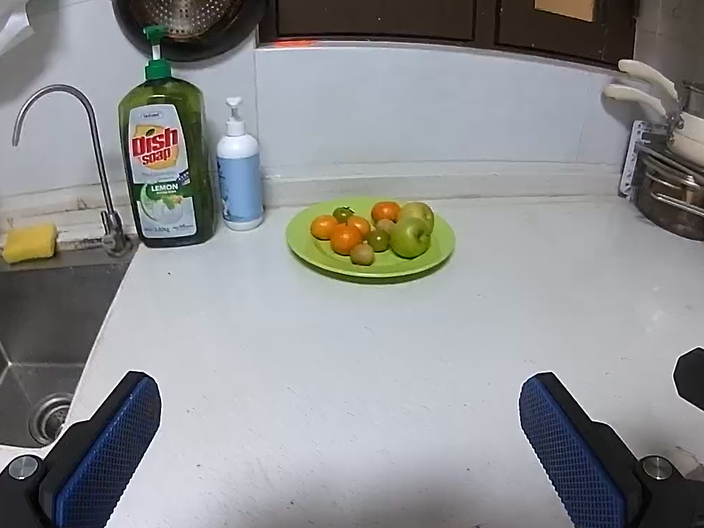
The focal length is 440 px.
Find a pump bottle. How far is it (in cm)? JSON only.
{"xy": [240, 177], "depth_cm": 57.8}
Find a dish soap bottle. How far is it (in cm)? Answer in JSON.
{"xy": [166, 166], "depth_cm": 51.6}
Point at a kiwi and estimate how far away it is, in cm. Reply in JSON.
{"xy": [362, 254], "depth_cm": 52.6}
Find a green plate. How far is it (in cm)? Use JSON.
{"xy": [316, 258], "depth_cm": 51.7}
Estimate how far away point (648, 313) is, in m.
0.44
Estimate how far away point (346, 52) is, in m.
0.60
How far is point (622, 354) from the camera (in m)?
0.38
